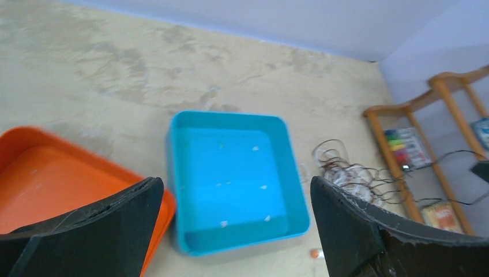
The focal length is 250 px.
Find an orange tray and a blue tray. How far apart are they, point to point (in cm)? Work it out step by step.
Orange tray: pixel (43, 161), depth ≈ 28.9 cm
Blue tray: pixel (241, 209), depth ≈ 37.3 cm
Offset across the image ≈ 24.5 cm
Depth offset = 37.3 - 28.9 = 8.4 cm
Straight-line distance = √(offset across the image² + depth offset²) = √(24.5² + 8.4²) = 25.9 cm
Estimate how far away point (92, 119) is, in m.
0.334
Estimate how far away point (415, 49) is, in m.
0.688
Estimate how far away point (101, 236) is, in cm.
8.6
